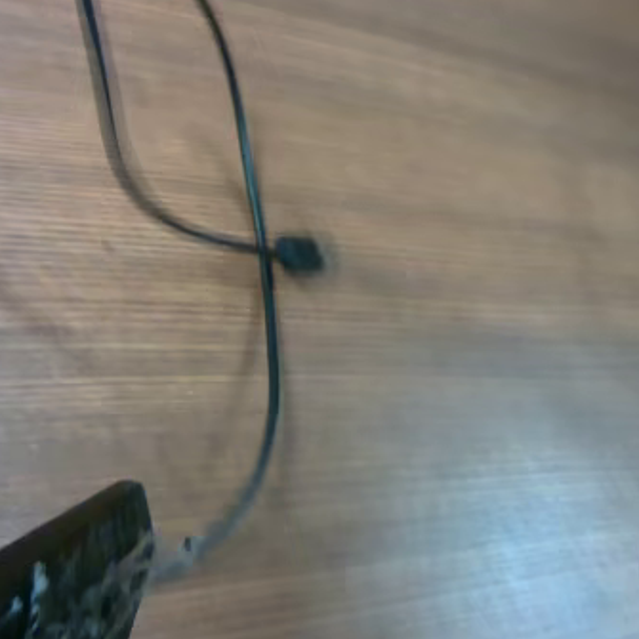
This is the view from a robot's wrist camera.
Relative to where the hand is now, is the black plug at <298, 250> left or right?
left
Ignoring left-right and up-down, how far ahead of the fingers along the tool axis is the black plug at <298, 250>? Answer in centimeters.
15.2 cm
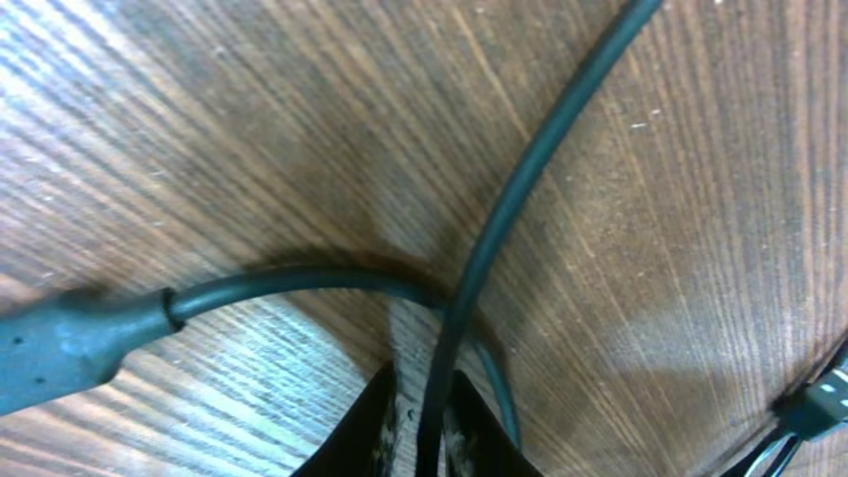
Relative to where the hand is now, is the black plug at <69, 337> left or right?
left
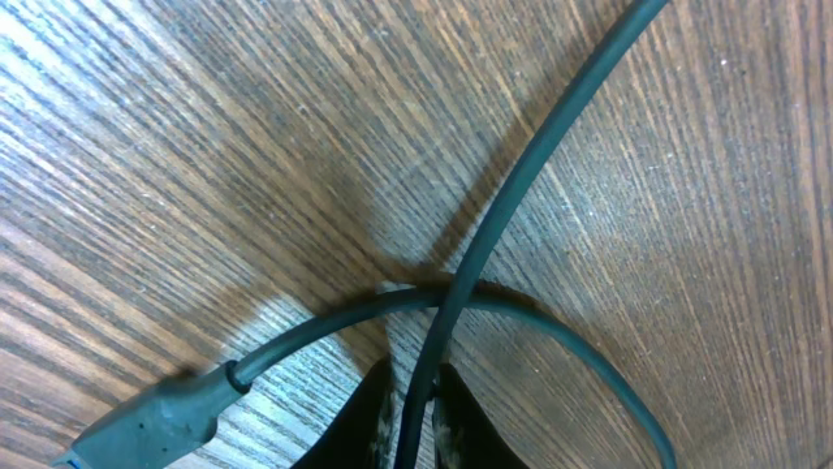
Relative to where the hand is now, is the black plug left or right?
left
